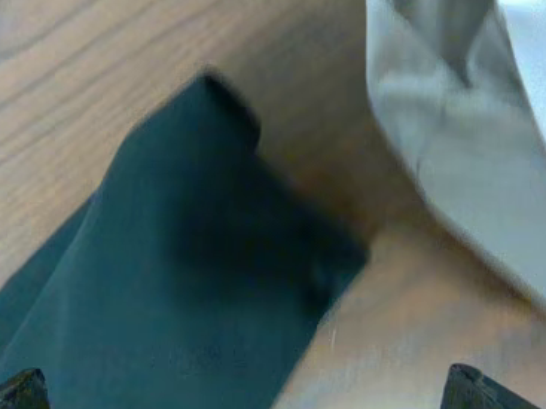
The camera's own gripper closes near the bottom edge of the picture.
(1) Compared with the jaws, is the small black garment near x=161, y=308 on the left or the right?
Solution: left
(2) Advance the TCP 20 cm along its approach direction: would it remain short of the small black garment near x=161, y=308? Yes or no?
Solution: No.
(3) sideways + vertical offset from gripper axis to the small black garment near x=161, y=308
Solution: Left: 2.9 cm / down: 2.8 cm.
